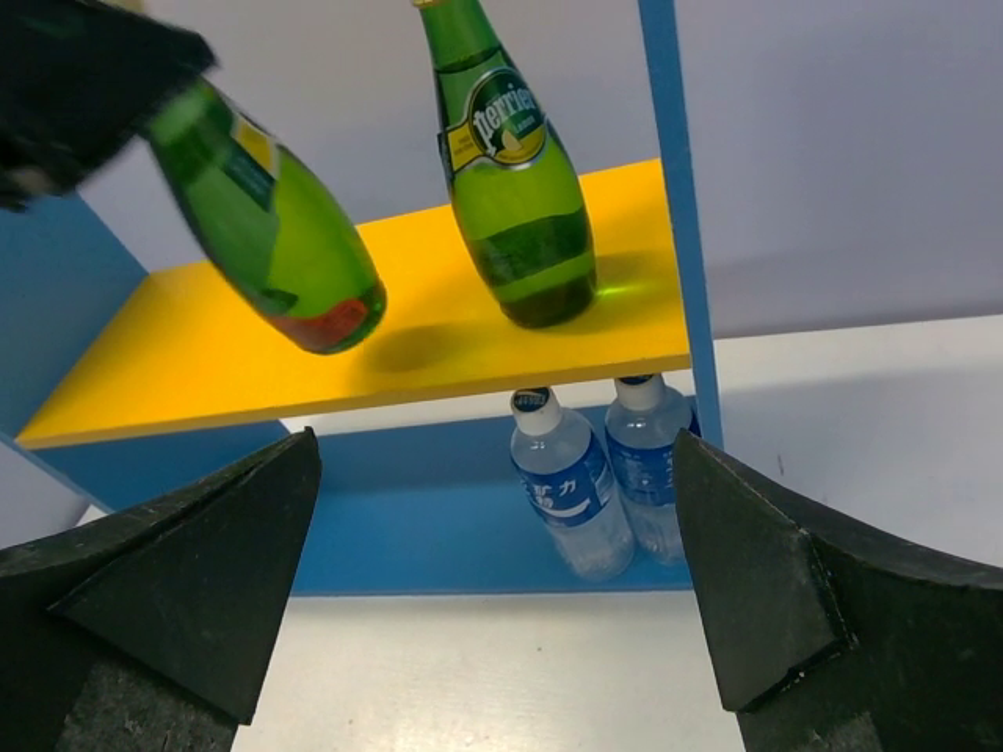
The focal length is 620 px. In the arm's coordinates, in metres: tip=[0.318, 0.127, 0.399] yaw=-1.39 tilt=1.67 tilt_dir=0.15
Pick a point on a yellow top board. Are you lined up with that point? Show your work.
Yellow top board: pixel (185, 359)
Where the gripper would land if lowered vertically: below the image
Error right in the image ≈ -0.291 m
Error up in the image ≈ 0.238 m
Image right, in the arm's axes = (cos(yaw), sin(yaw)) = (cos(-1.39), sin(-1.39)) = (0.180, -0.984)
Image up, in the arm's axes = (-sin(yaw), cos(yaw)) = (0.984, 0.180)
Move = error right × image right + error up × image up = -0.291 × (0.180, -0.984) + 0.238 × (0.984, 0.180) = (0.182, 0.329) m
Target = tip + move = (0.318, 0.127) + (0.182, 0.329) = (0.500, 0.456) m
Distance to move = √(0.182² + 0.329²) = 0.376 m
Lined up (within 0.02 m)? 0.376 ≥ 0.02, so no
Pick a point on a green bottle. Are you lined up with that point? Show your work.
Green bottle: pixel (267, 220)
Where the gripper would land if lowered vertically: below the image
Error right in the image ≈ -0.114 m
Error up in the image ≈ 0.158 m
Image right, in the arm's axes = (cos(yaw), sin(yaw)) = (cos(-1.39), sin(-1.39)) = (0.180, -0.984)
Image up, in the arm's axes = (-sin(yaw), cos(yaw)) = (0.984, 0.180)
Move = error right × image right + error up × image up = -0.114 × (0.180, -0.984) + 0.158 × (0.984, 0.180) = (0.135, 0.141) m
Target = tip + move = (0.318, 0.127) + (0.135, 0.141) = (0.453, 0.268) m
Distance to move = √(0.135² + 0.141²) = 0.195 m
Lined up (within 0.02 m)? 0.195 ≥ 0.02, so no
